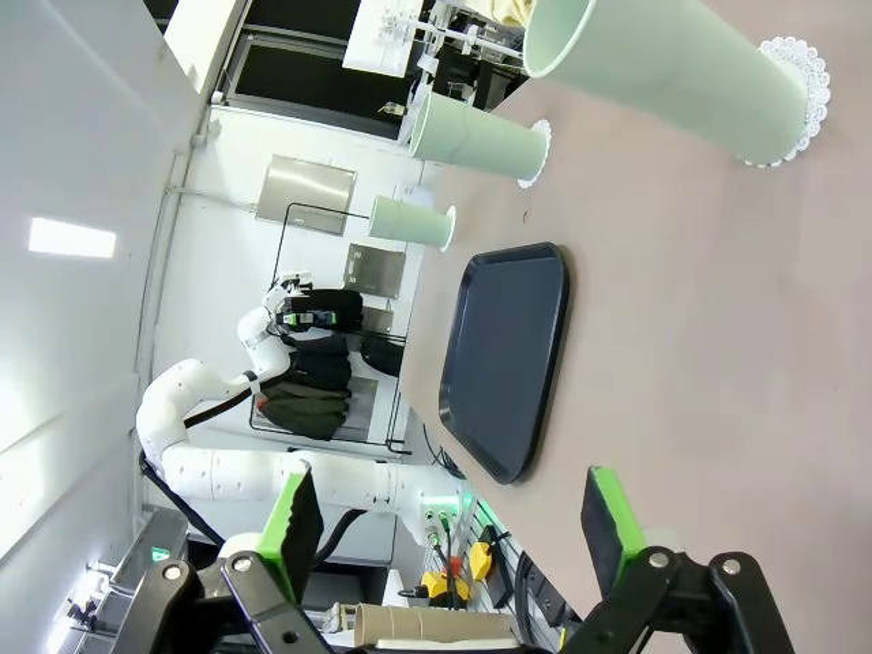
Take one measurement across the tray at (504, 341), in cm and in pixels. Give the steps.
Physical size ≈ 26.4 cm
Edge pixels: (480, 462), (523, 247)
Size in the image = sqrt((523 - 480)^2 + (462 - 247)^2) = 219 px
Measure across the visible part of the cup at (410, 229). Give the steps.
Physical size ≈ 7.0 cm
Edge pixels: (409, 242), (414, 207)
Size in the image = sqrt((414 - 409)^2 + (242 - 207)^2) = 35 px
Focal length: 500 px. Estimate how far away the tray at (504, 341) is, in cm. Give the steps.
Distance = focal length * physical size / size in the image = 500 * 26.4 / 219 = 60.3 cm
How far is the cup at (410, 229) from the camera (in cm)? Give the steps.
Distance = focal length * physical size / size in the image = 500 * 7.0 / 35 = 100.0 cm
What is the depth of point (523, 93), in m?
0.685
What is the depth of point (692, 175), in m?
0.317
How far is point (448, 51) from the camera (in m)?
2.727
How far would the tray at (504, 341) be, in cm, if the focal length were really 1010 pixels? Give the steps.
Distance = focal length * physical size / size in the image = 1010 * 26.4 / 219 = 121.8 cm
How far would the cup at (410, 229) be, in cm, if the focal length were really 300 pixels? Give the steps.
Distance = focal length * physical size / size in the image = 300 * 7.0 / 35 = 60.0 cm
